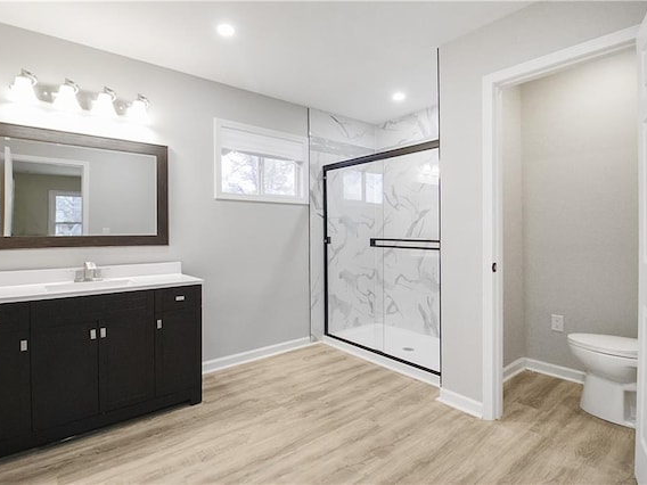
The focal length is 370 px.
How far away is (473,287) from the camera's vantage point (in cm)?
243

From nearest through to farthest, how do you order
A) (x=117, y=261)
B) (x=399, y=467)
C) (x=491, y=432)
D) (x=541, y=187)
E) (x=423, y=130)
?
(x=399, y=467) → (x=491, y=432) → (x=117, y=261) → (x=541, y=187) → (x=423, y=130)

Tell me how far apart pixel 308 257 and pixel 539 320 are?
2128 mm

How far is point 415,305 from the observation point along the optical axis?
3.75m

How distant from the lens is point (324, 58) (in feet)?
9.00

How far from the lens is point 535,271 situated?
3.17m

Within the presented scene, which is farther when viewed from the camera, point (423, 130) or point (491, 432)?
point (423, 130)

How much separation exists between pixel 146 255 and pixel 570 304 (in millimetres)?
3329

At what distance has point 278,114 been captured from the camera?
355 centimetres

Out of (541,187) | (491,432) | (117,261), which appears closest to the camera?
(491,432)

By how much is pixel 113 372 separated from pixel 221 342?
108 centimetres

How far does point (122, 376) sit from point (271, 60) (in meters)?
2.39

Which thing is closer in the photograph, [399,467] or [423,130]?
[399,467]

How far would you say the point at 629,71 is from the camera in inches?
106

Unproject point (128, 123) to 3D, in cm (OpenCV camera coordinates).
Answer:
(-145, -88, 268)

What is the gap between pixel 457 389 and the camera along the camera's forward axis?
8.30ft

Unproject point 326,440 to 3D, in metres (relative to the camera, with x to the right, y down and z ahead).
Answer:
(0.01, 1.12, 2.10)

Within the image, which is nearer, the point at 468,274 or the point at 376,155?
the point at 468,274

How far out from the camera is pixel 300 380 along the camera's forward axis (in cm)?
293

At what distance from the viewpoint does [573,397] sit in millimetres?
2649

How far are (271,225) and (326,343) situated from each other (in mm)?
1371

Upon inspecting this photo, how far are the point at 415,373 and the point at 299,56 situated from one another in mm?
2615

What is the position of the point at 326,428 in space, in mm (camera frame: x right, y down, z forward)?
(14, 1118, 2219)
